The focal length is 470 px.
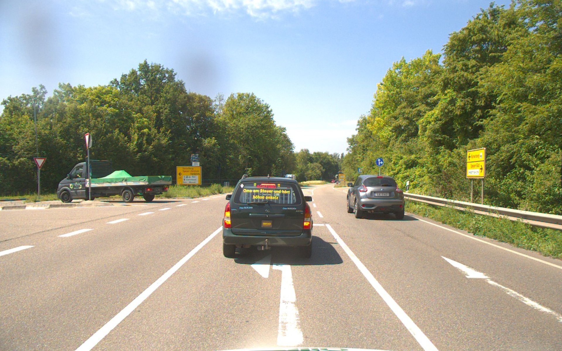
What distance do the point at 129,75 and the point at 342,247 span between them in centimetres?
5631

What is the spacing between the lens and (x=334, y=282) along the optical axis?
682 centimetres

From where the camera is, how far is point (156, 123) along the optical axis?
6233cm

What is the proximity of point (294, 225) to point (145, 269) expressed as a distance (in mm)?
2523

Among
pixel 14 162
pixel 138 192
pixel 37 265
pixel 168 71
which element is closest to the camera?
pixel 37 265

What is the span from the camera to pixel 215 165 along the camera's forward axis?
6598 centimetres

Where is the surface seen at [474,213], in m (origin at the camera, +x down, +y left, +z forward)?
(1.15, -5.64, 14.08)

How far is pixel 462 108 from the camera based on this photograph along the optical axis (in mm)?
25798

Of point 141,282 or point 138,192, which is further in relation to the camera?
point 138,192

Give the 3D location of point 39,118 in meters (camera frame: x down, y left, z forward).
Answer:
(-4.95, 23.39, 44.80)

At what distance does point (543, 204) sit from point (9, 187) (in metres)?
39.7

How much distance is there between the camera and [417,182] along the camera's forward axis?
104ft

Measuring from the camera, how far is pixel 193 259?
8.35 meters

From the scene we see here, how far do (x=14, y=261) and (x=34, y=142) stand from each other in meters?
38.5

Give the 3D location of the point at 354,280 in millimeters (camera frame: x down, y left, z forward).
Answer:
(1517, -1018, 6934)

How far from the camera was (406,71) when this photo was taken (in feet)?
147

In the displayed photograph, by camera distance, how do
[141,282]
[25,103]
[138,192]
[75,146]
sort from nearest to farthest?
[141,282] → [138,192] → [75,146] → [25,103]

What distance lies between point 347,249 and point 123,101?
173 feet

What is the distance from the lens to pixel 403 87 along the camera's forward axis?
4243cm

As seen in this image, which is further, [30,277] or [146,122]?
[146,122]

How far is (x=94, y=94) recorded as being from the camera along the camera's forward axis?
51.3m

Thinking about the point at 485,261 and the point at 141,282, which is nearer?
the point at 141,282

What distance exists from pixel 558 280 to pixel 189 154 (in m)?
60.5
